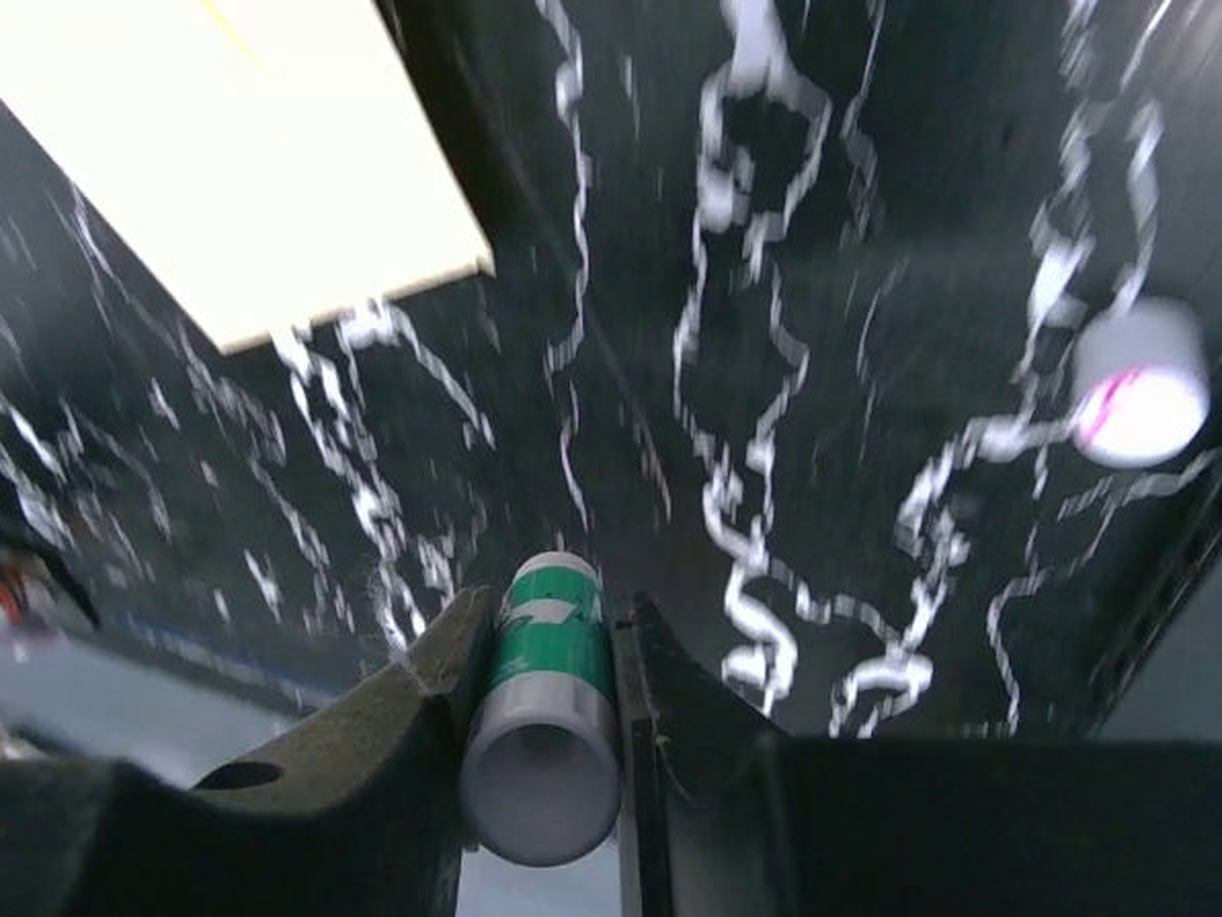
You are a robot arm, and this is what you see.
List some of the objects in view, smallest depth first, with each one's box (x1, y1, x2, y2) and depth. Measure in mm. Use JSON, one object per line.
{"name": "white cylindrical cap", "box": [459, 673, 623, 868], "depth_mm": 106}
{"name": "white cylindrical cap", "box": [1072, 297, 1210, 468], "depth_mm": 153}

